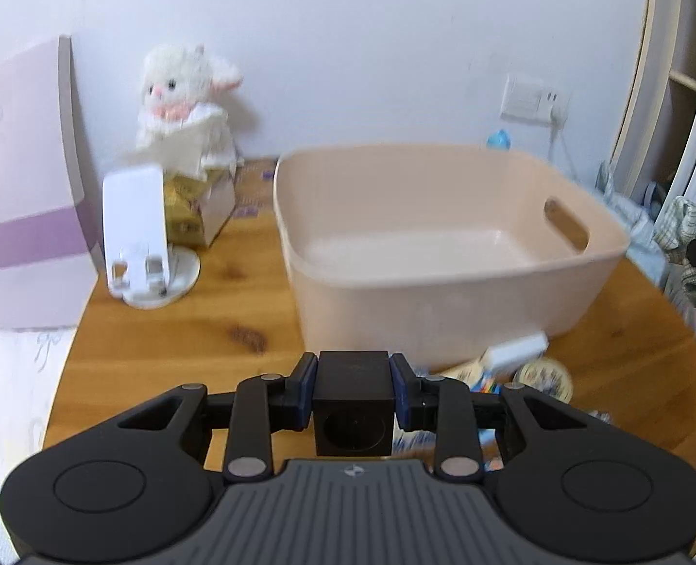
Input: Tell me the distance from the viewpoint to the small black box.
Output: 11.7 centimeters
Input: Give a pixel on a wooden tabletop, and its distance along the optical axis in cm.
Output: (169,337), 30.4 centimeters
